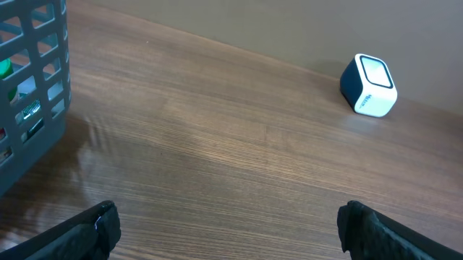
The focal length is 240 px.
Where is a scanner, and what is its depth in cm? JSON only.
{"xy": [369, 85], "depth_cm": 48.7}
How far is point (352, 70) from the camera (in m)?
0.53
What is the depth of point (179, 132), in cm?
33.0
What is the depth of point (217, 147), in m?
0.33
